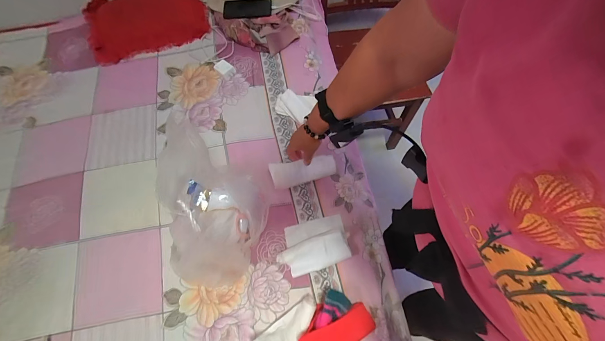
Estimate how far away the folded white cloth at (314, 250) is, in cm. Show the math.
Opposite edges: (276, 258), (346, 238)
Real size ≈ 17.4 cm
Apparent size = √((346 − 276)² + (258 − 238)²) = 73 px
Focal length ≈ 270 px
Distance = focal length × real size ÷ apparent size = 270 × 17.4 ÷ 73 = 64.4 cm
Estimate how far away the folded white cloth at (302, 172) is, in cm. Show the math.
Opposite edges: (271, 177), (336, 166)
Real size ≈ 16.7 cm
Apparent size = √((336 − 271)² + (177 − 166)²) = 66 px
Distance = focal length × real size ÷ apparent size = 270 × 16.7 ÷ 66 = 68.3 cm
